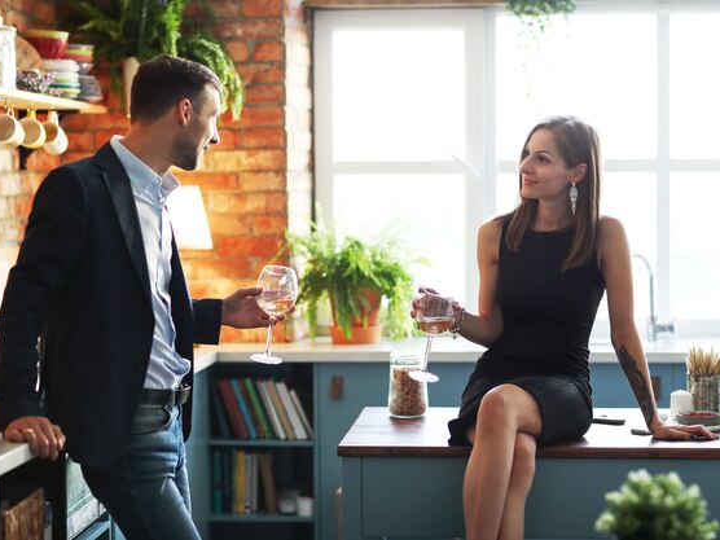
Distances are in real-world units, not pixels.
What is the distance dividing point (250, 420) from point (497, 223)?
4.78 feet

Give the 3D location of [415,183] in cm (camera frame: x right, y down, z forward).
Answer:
(22, -35, 494)

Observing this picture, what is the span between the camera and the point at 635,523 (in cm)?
159

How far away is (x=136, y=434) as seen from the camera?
98.2 inches

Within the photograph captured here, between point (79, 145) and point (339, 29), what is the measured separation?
1143 millimetres

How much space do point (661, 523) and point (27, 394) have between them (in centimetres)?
130

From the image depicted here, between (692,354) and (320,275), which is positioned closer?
(692,354)

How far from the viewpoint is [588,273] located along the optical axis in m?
3.27

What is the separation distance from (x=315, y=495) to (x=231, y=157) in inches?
51.5

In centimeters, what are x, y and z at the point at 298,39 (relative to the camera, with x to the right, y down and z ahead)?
(-24, -90, 475)

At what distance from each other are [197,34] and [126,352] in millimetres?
2242

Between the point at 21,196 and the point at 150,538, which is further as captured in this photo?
the point at 21,196

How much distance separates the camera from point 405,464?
9.71ft

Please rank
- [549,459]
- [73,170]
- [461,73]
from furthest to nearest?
[461,73] → [549,459] → [73,170]

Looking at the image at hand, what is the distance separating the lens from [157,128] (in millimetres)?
2604

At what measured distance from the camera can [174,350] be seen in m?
2.68

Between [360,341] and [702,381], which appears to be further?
[360,341]

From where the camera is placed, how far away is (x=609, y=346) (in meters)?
4.56

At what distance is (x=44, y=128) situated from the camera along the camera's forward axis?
393 centimetres

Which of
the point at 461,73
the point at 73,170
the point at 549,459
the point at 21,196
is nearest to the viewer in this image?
the point at 73,170

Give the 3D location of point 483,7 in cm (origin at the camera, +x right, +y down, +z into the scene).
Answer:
(49, -105, 486)

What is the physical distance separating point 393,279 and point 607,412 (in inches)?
49.8

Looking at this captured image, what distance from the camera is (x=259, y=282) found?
2937 mm
